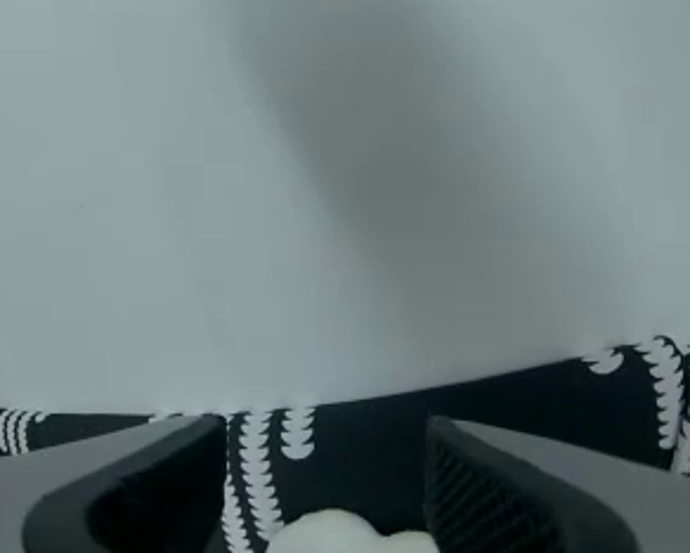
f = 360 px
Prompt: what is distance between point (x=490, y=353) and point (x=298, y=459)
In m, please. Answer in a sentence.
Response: The distance separating point (x=490, y=353) and point (x=298, y=459) is roughly 0.282 meters.

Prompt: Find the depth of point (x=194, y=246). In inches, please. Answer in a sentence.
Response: The depth of point (x=194, y=246) is 18.1 inches.

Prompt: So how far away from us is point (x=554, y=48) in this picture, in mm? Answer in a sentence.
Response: Point (x=554, y=48) has a depth from the camera of 314 millimeters.

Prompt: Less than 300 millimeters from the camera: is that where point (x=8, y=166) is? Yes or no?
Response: No

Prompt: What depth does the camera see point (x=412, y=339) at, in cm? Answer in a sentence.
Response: Point (x=412, y=339) lies at roughly 44.4 centimeters from the camera.

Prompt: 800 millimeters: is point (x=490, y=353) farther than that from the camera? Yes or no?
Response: No

